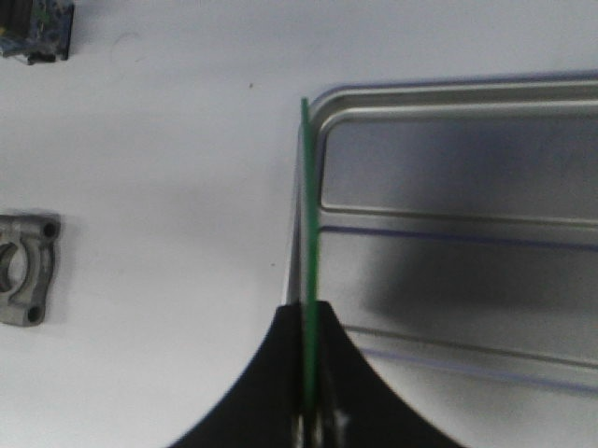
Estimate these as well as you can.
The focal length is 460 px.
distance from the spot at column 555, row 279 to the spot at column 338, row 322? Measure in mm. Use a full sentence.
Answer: The estimated distance from the spot at column 338, row 322 to the spot at column 555, row 279 is 92 mm.
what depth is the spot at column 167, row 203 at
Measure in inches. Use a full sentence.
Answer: The spot at column 167, row 203 has a depth from the camera of 8.4 in.
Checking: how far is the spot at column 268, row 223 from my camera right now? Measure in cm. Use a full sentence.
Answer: The distance from the camera to the spot at column 268, row 223 is 19.5 cm.
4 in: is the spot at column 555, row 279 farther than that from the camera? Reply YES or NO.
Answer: YES
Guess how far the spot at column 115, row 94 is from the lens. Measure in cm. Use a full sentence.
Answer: The camera is separated from the spot at column 115, row 94 by 23.5 cm.
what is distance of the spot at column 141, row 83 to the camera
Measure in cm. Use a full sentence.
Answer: Along the camera's viewing axis, the spot at column 141, row 83 is 23.1 cm out.
